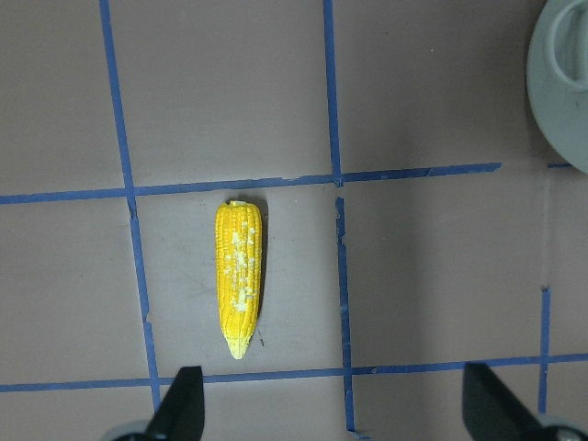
lens-to-point (465, 388) distance (m): 0.143
lens-to-point (482, 248) distance (m): 0.494
lens-to-point (80, 286) distance (m): 0.509
lens-to-point (43, 246) distance (m): 0.501
lens-to-point (367, 222) distance (m): 0.491
lens-to-point (571, 116) distance (m): 0.426
point (43, 246)–point (482, 248) distance (m): 0.514
